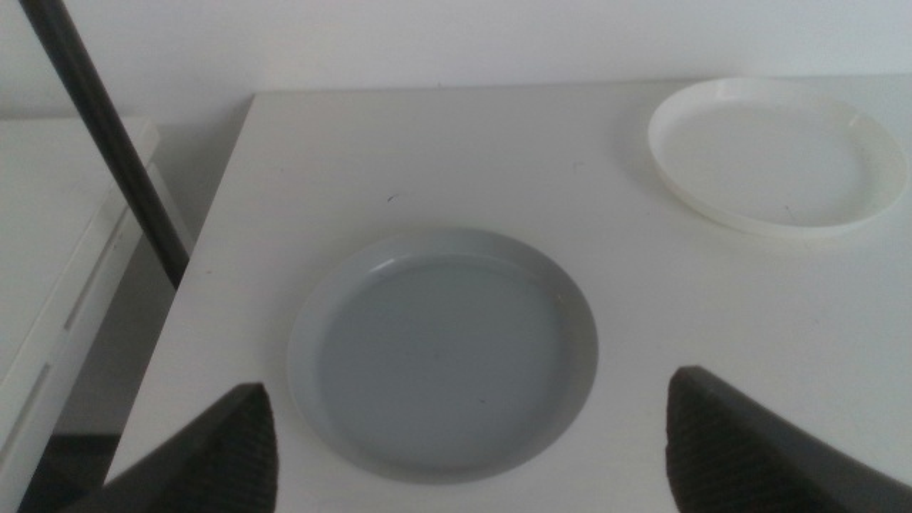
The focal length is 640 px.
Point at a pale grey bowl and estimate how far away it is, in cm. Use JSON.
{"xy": [443, 354], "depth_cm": 41.1}
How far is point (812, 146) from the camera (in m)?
0.54
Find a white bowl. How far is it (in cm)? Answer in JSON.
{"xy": [777, 154], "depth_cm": 53.3}
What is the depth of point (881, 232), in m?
0.47
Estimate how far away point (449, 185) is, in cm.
52.3
